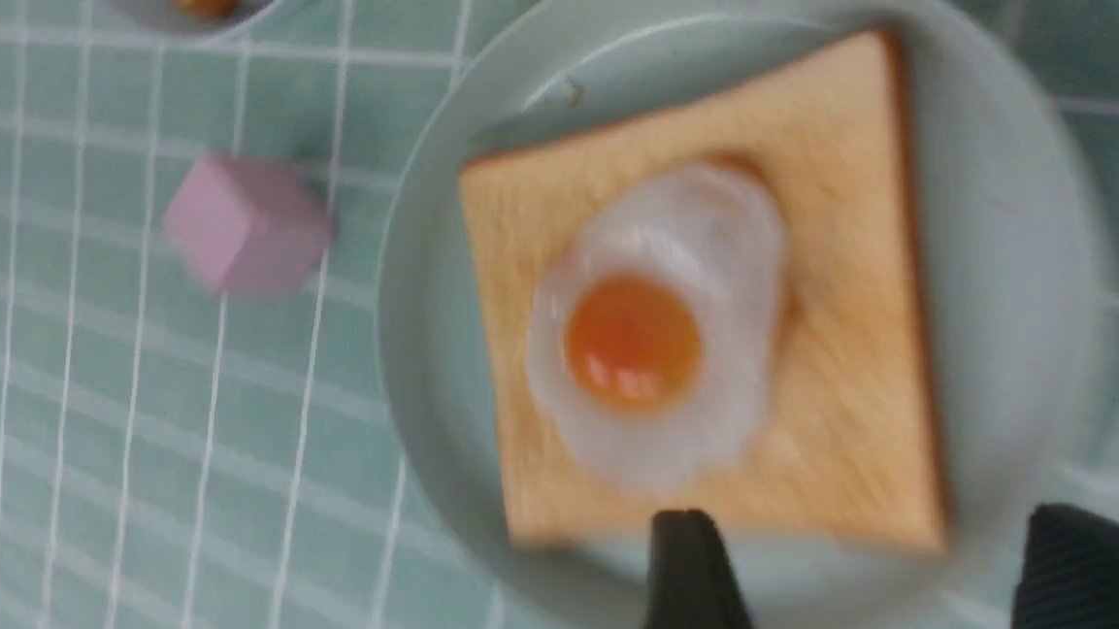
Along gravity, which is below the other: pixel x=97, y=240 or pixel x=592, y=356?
Pixel x=97, y=240 is lower.

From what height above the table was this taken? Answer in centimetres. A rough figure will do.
The camera is at 22 cm.

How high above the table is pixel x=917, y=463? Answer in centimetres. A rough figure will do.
Its height is 2 cm.

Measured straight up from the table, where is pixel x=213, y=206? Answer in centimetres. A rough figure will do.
Its height is 3 cm.

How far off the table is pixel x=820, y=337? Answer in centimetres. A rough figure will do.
Its height is 2 cm.

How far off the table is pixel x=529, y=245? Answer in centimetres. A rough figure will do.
It's 2 cm up.

